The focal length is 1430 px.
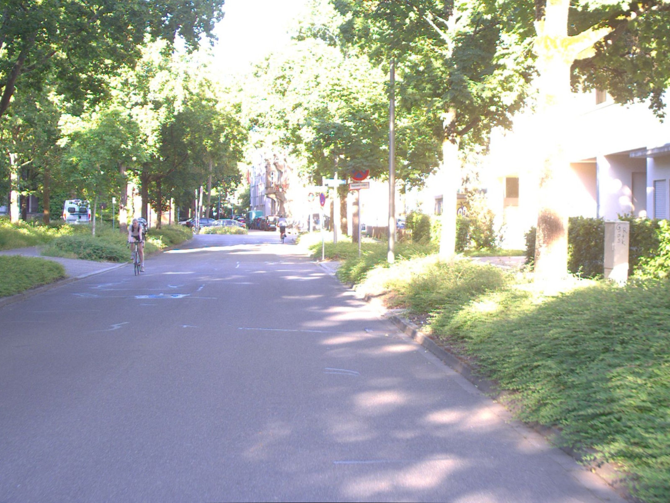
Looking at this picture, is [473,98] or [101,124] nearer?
[473,98]

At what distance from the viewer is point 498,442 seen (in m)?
10.1

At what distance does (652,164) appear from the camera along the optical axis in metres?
48.9

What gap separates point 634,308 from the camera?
37.6 ft

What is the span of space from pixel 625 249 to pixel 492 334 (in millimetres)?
15183

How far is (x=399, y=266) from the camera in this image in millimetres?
30574

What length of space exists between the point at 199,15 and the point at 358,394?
805 inches

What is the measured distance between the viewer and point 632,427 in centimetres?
931

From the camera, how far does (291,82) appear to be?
56.0m

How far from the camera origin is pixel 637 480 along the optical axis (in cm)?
823

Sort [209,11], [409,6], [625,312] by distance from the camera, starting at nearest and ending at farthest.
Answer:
1. [625,312]
2. [409,6]
3. [209,11]

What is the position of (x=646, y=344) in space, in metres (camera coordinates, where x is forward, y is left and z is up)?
(10.60, -2.30, -0.68)

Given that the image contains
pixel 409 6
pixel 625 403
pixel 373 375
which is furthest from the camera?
pixel 409 6

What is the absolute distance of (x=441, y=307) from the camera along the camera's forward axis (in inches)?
886

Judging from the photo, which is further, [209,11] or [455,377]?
[209,11]

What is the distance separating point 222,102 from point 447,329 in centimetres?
5659

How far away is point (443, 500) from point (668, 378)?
2.43 m

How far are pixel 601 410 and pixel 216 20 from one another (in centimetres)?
2446

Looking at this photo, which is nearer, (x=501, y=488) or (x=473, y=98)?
(x=501, y=488)

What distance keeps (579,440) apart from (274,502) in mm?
2721

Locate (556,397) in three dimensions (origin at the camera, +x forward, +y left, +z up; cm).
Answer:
(1101, -169, -111)

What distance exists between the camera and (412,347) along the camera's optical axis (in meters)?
17.3

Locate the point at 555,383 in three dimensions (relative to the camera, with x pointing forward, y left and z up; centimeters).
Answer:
(1135, -174, -103)
